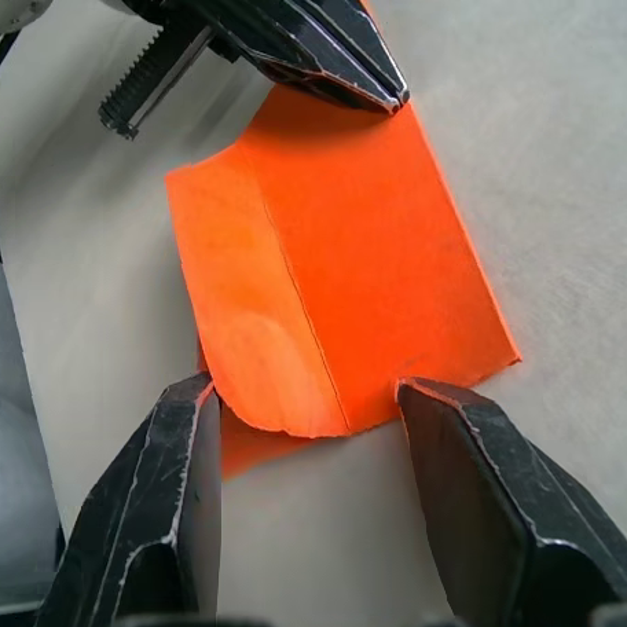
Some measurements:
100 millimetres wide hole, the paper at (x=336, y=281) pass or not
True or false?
True

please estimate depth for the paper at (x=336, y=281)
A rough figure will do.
That's 0.12 metres.

